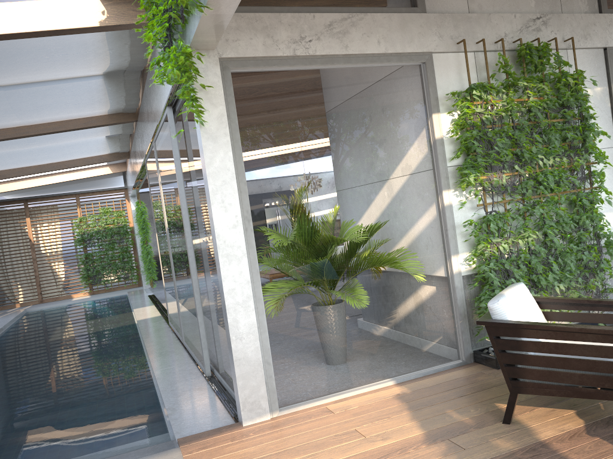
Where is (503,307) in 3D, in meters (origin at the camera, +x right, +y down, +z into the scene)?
(1.21, 0.48, 3.27)

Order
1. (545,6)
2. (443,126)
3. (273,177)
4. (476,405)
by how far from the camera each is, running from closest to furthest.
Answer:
(476,405), (273,177), (443,126), (545,6)

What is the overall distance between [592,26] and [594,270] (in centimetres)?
233

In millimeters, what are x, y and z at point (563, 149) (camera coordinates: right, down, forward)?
(2290, -712, 4728)

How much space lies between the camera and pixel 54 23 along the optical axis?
4630 millimetres

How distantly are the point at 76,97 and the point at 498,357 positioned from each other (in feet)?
21.4

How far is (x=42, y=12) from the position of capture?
4.60 meters

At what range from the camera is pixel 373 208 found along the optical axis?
14.0ft

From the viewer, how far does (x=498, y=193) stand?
4.50m

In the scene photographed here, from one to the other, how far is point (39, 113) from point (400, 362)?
6.23m

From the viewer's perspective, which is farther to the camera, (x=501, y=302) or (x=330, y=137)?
(x=330, y=137)

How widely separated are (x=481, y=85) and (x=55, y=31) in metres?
3.69

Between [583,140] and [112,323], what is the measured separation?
8.63 m

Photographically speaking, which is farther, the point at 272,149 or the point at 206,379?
the point at 206,379

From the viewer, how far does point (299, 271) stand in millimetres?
4046

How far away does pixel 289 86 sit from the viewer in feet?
13.3

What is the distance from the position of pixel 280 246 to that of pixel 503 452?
200 cm

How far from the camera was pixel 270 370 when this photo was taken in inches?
154

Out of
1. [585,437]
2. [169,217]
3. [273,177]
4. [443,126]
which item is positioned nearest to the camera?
[585,437]

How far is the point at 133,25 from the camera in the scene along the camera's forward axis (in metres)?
4.91

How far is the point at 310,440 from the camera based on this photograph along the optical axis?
3420 millimetres

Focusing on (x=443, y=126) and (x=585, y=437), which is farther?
(x=443, y=126)

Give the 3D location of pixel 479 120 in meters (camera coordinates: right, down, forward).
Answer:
(1.46, -0.92, 4.46)
